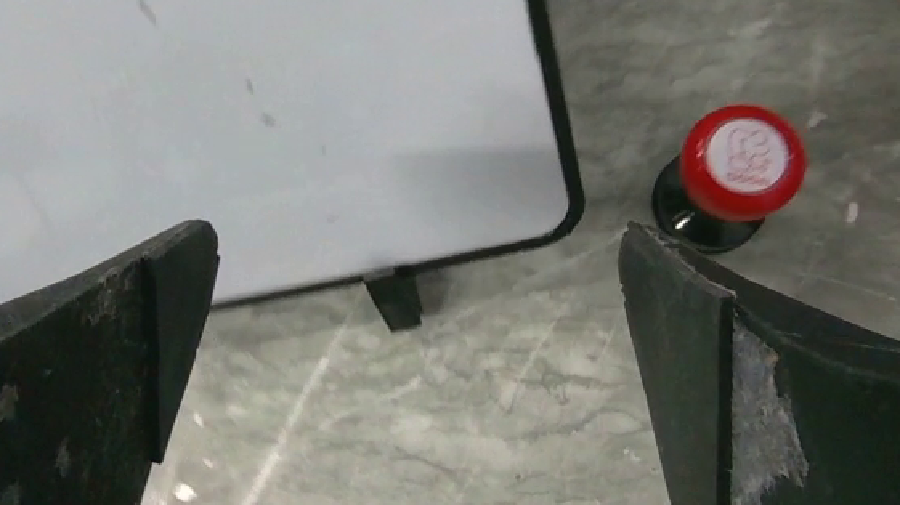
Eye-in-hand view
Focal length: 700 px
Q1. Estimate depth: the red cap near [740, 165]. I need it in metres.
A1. about 0.207 metres

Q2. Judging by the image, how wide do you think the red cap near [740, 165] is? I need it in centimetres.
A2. about 3.4 centimetres

